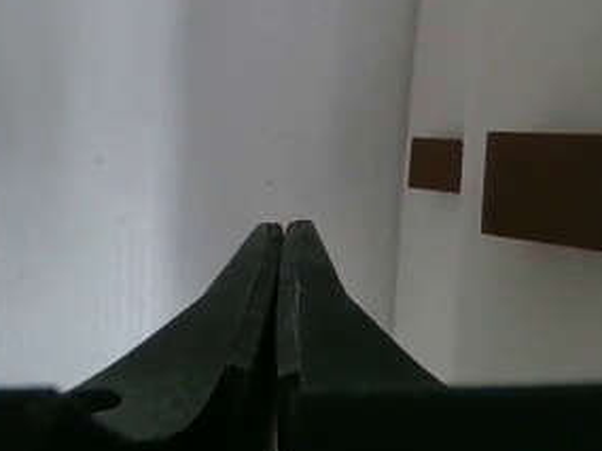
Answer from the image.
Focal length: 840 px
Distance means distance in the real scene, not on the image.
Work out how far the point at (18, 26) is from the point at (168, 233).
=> 3.8 in
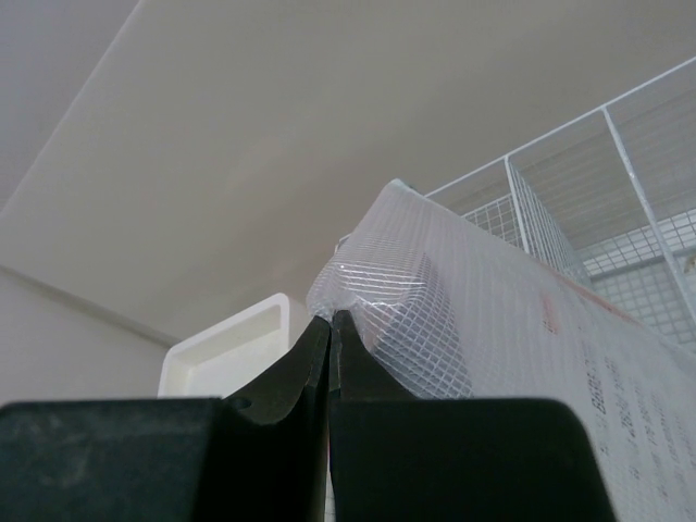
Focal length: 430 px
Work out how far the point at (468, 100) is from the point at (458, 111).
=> 0.6 in
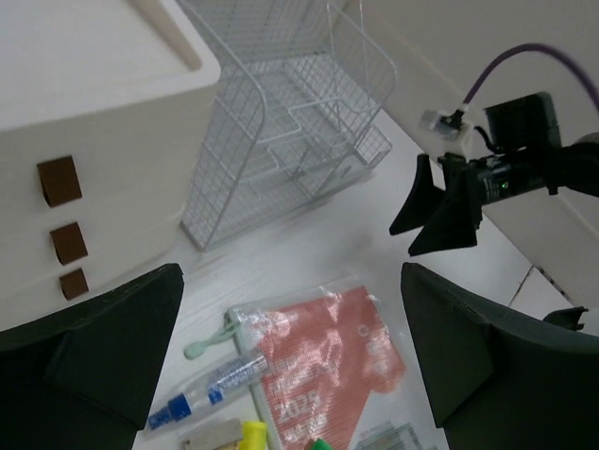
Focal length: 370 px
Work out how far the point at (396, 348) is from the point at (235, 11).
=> 23.1 in
